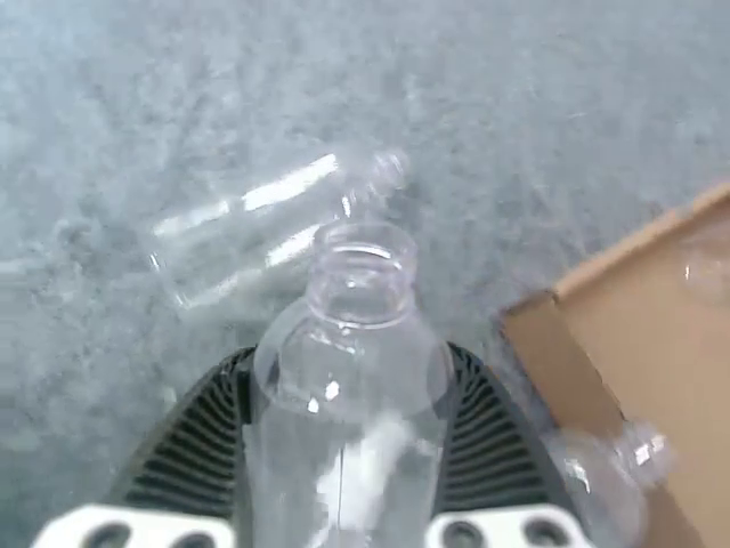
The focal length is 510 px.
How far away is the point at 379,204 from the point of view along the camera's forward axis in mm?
240

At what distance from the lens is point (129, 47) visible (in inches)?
9.44

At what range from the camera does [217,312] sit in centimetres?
21.4

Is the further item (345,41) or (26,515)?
(345,41)

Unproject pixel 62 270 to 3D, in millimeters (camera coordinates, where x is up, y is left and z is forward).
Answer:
(2, 127, 210)

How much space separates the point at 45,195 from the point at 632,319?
0.907 ft

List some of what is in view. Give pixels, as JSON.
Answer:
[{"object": "clear uncapped bottle", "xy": [348, 378]}]

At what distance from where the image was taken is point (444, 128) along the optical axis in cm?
25.6

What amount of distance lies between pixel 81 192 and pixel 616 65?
0.28 metres

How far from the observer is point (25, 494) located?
18.7cm

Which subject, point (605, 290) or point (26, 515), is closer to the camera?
point (26, 515)

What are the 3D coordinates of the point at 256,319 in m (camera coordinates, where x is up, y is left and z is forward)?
(-0.019, 0.050, 0.216)

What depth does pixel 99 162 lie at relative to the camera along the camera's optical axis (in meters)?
0.22

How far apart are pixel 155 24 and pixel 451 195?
6.39 inches

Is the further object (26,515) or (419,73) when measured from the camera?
(419,73)

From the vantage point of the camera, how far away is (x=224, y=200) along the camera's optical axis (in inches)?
8.96

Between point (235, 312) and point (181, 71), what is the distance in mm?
117

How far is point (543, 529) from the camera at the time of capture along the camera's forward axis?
0.08 m
